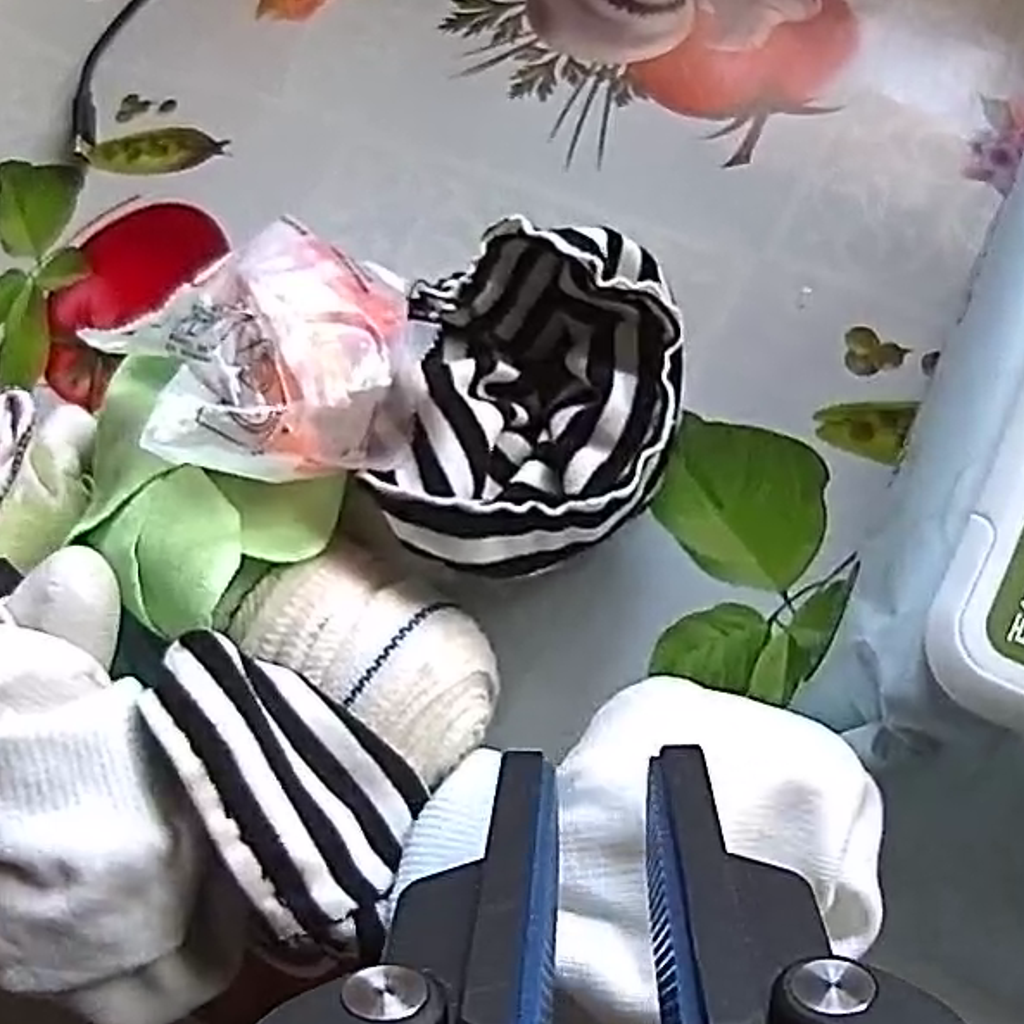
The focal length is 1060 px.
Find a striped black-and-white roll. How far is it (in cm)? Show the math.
Location: (539, 406)
Opposite edges: (408, 364), (676, 439)
Size in the image = √((676 - 408)² + (439 - 364)²) = 278 px
True size ≈ 5.4 cm
Distance = focal length × true size / size in the image = 1060 × 5.4 / 278 = 20.6 cm
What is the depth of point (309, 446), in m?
0.189
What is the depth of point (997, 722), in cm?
14.4
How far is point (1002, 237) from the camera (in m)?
0.187
